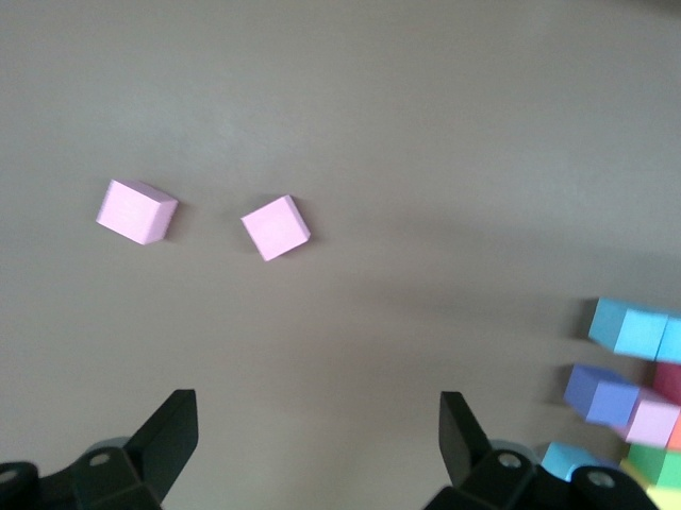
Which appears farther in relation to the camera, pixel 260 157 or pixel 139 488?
pixel 260 157

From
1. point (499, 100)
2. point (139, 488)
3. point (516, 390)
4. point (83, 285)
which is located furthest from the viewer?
point (516, 390)

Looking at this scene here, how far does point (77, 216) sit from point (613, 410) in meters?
0.802

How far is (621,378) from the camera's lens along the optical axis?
0.602 meters

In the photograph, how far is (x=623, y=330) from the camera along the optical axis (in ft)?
1.792

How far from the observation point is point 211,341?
2.011 ft

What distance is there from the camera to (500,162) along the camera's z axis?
22.30 inches

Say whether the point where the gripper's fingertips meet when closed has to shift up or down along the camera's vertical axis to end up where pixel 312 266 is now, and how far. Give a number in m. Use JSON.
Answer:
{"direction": "up", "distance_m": 0.053}

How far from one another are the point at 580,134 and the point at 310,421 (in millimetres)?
572

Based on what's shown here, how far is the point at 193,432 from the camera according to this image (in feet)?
0.492

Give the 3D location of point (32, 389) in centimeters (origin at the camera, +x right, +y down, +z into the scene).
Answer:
(-47.6, 19.9, 62.5)

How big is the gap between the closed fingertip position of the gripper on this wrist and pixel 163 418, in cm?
6.1

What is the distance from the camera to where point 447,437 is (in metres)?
0.143

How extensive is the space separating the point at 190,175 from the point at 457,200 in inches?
14.57

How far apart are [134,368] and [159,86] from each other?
40.8 cm

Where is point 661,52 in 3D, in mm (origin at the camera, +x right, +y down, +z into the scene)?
(419, -274, 541)

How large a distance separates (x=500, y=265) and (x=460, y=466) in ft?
1.671

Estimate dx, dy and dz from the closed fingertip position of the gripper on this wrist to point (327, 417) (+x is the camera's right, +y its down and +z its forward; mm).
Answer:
(-16, 182, 474)

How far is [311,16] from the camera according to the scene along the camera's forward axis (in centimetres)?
52.9

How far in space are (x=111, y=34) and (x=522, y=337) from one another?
0.709 m

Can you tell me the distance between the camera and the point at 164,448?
123 mm

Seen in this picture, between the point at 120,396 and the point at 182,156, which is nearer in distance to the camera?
the point at 182,156

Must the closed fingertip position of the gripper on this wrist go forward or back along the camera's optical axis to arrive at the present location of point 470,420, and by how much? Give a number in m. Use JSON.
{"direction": "back", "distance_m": 0.037}

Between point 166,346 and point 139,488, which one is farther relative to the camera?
point 166,346

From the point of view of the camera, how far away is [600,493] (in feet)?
0.299

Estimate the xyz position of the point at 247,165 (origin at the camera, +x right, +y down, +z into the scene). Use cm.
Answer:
(-13.2, -12.9, 56.4)

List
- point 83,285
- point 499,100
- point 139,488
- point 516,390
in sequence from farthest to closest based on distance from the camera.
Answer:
1. point 516,390
2. point 83,285
3. point 499,100
4. point 139,488
